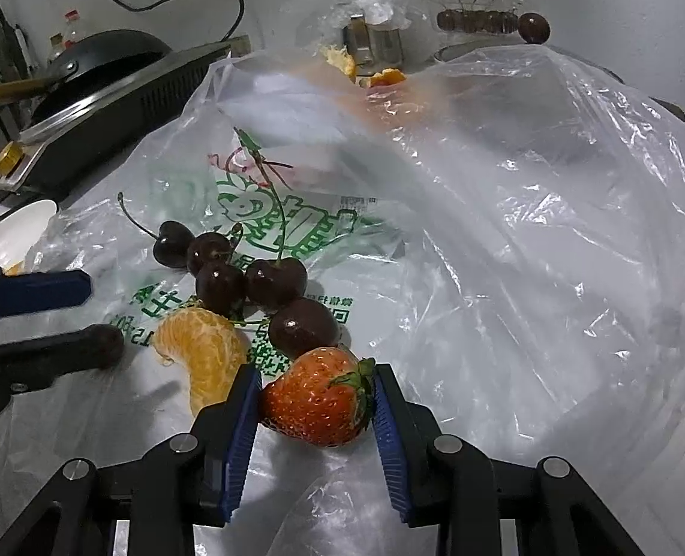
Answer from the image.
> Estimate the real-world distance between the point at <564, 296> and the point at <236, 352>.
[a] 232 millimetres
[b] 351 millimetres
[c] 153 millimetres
[c]
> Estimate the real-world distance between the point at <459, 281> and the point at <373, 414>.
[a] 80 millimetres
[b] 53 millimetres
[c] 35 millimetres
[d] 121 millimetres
[a]
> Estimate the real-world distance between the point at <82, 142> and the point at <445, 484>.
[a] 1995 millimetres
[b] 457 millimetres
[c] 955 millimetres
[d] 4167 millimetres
[b]
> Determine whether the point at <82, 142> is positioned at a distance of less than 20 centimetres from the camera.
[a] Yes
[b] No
[b]
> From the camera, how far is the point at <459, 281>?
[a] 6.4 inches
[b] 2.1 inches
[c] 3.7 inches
[a]
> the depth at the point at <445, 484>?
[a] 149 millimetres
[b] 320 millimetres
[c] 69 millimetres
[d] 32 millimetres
[c]
